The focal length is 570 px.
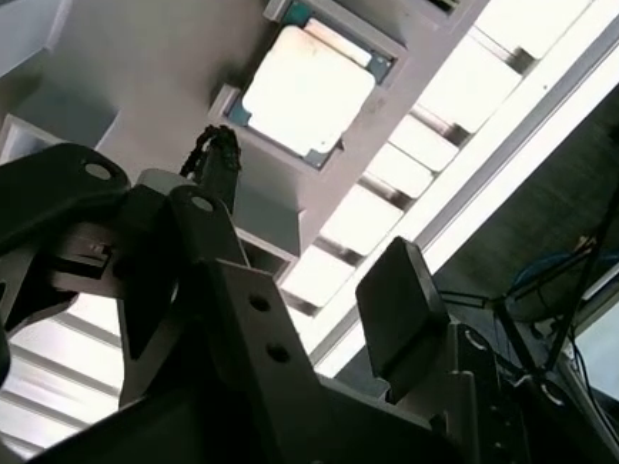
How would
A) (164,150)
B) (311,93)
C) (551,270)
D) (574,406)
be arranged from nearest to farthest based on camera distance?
(574,406) → (311,93) → (164,150) → (551,270)

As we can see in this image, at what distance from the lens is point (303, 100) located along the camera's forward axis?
22.8 cm

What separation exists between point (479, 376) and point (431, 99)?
0.551 ft

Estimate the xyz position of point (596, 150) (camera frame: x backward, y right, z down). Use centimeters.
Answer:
(-119.7, 58.6, -16.6)

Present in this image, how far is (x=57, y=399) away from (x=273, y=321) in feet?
1.01

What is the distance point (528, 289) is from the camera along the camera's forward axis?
1.23 m

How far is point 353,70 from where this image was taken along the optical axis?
22.2cm

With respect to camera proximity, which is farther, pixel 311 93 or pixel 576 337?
pixel 576 337

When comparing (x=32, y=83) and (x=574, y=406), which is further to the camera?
(x=32, y=83)

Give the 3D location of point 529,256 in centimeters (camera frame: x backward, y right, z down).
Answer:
(-133.2, 50.5, 5.6)

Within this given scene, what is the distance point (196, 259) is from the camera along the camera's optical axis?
98mm

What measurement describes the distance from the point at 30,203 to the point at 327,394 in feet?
0.19

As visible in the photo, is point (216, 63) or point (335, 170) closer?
point (216, 63)

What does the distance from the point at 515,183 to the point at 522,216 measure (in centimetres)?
106.5

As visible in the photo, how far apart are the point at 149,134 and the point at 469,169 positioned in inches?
5.85

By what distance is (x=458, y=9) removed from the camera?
0.670ft

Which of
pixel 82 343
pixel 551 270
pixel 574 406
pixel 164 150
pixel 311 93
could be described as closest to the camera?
pixel 574 406

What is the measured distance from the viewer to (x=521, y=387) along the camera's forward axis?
0.12 metres

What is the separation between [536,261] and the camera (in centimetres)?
133.6

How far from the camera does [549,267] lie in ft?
4.02

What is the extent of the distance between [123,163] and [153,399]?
0.20 m

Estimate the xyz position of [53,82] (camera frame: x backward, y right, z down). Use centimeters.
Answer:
(-23.3, -10.8, -6.3)

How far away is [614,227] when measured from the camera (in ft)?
4.15
